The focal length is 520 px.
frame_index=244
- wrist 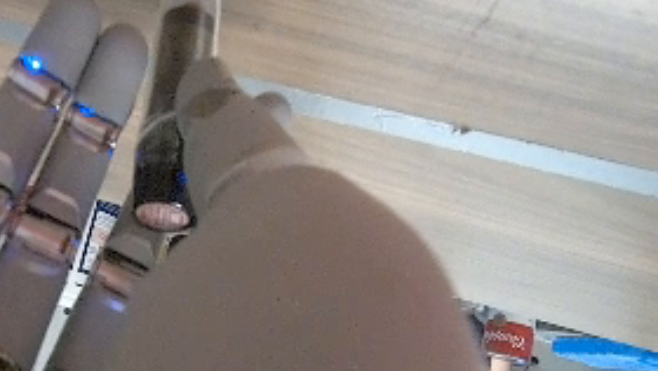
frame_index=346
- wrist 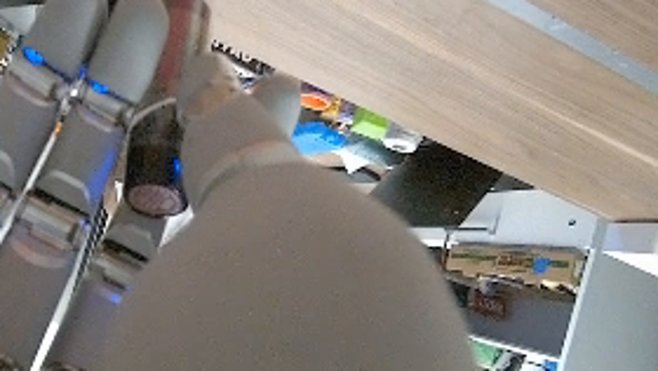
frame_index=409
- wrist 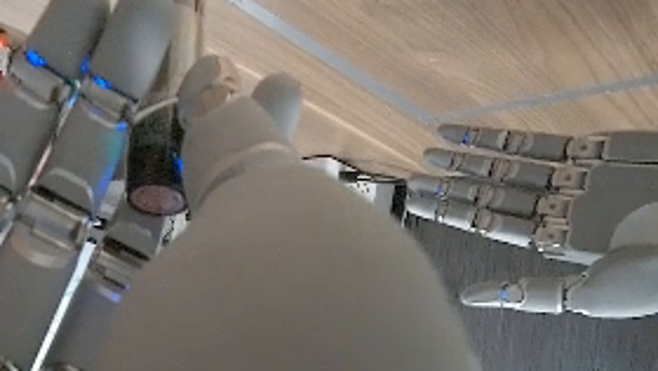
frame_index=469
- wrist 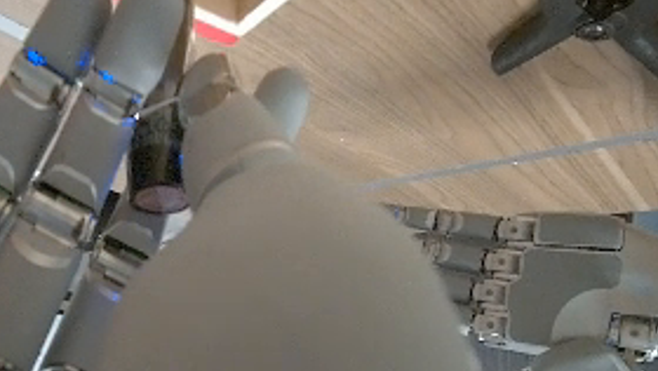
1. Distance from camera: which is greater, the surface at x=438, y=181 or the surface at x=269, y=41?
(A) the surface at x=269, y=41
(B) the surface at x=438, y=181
(B) the surface at x=438, y=181
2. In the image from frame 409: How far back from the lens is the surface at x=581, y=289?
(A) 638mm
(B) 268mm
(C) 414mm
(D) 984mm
(C) 414mm
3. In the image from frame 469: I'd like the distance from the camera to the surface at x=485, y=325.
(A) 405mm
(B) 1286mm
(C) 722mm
(A) 405mm
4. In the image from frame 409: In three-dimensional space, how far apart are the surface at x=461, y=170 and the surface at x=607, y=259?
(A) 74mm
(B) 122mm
(B) 122mm
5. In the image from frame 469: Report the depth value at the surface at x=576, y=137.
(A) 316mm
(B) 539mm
(B) 539mm
